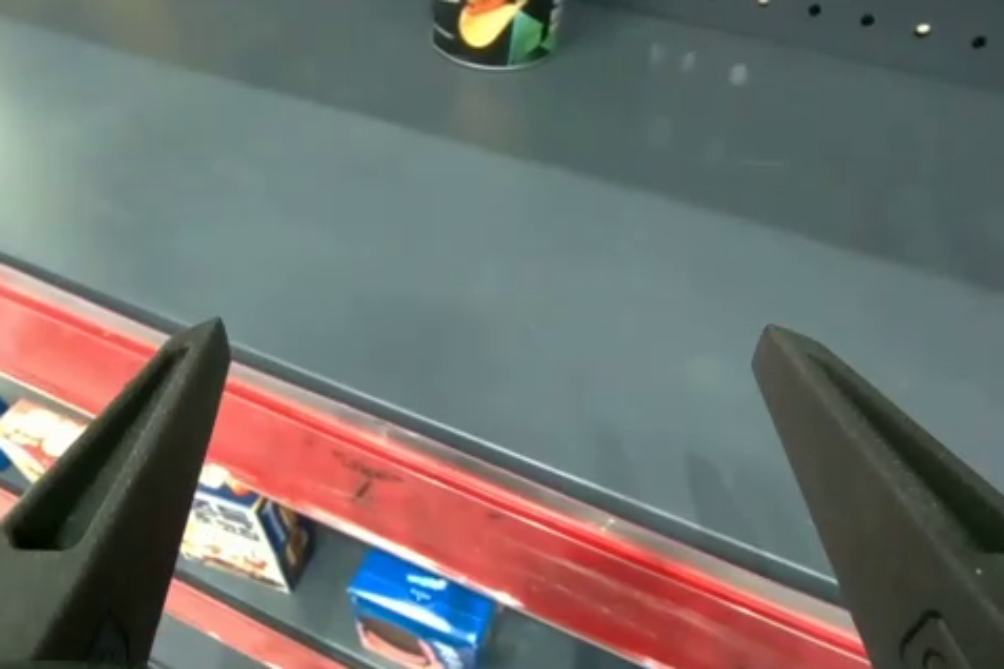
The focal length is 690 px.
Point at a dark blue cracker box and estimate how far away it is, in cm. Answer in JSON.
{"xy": [424, 617], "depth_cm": 42.5}
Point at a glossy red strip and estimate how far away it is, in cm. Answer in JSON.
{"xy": [699, 630], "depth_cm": 20.4}
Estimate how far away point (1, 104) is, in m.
0.310
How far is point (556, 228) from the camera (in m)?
0.273
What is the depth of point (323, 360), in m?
0.234
